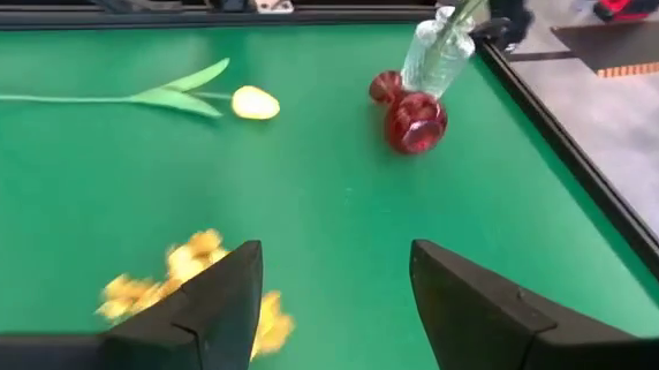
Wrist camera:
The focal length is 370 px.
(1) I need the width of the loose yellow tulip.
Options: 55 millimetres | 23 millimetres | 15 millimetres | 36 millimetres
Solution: 36 millimetres
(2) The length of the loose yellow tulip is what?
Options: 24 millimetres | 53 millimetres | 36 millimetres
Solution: 53 millimetres
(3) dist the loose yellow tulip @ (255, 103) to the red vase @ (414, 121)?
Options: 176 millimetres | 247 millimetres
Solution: 176 millimetres
